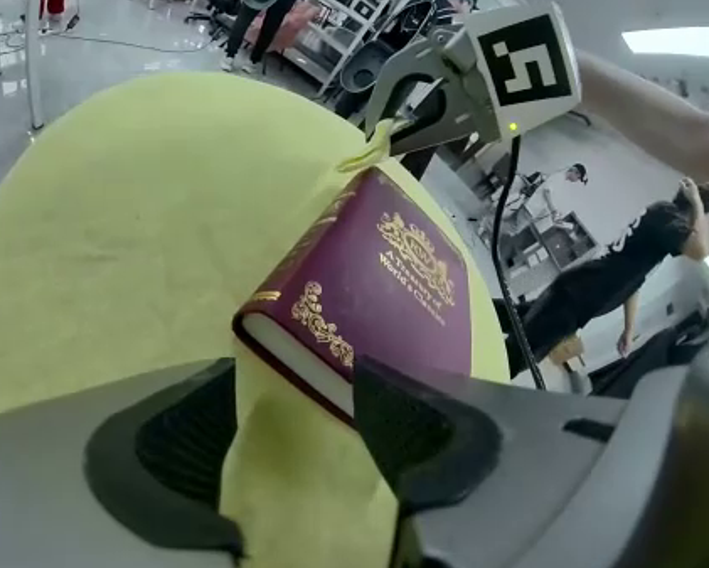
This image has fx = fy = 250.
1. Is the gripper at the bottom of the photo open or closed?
It is open.
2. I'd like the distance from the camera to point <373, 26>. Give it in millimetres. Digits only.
2091
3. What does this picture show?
A gripper's jaws are in front of a thick hardcover book on a rounded surface, with a second gripper device near the top and people in the room behind.
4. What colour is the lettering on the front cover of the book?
The lettering is gold.
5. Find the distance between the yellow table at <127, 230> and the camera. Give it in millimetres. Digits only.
101
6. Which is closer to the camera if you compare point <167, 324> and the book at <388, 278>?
point <167, 324>
